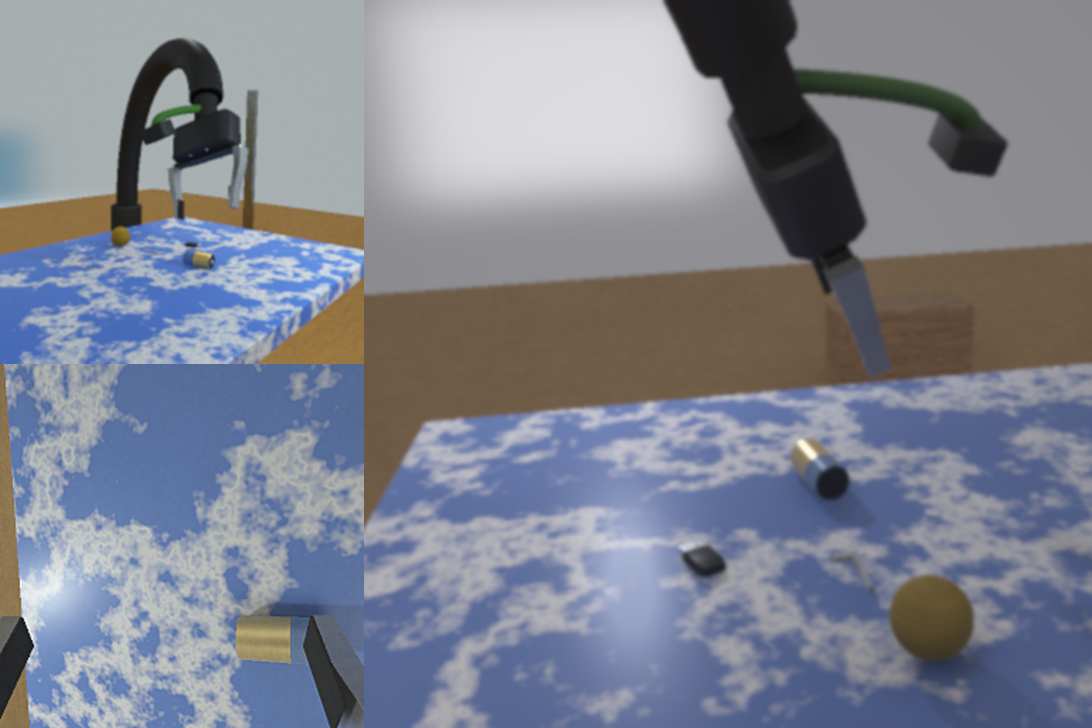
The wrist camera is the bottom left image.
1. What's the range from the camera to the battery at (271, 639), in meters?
0.196 meters.
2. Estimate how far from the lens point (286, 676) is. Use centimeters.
22.2 centimeters.
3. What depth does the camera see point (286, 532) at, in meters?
0.208 meters.
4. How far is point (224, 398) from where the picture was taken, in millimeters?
207 millimeters.
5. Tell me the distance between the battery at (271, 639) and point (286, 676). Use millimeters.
43 millimeters.
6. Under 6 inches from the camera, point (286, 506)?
No.
